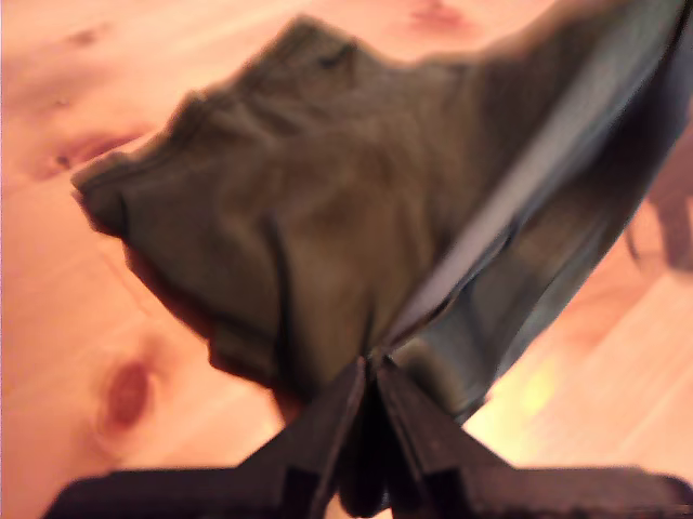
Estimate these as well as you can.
Between the spot at pixel (161, 158) and the spot at pixel (46, 347), which is at greater depth? -> spot at pixel (161, 158)
Distance from camera to the spot at pixel (139, 271): does it exceed 10 cm? (Y/N) -> Y.
whether the spot at pixel (300, 93) is farther from the viewer than the spot at pixel (276, 421)
(Y/N) -> Y.
Tell me the distance between the spot at pixel (276, 421) and the spot at pixel (651, 308). Measure in centimetres. Digits only. -> 19.7
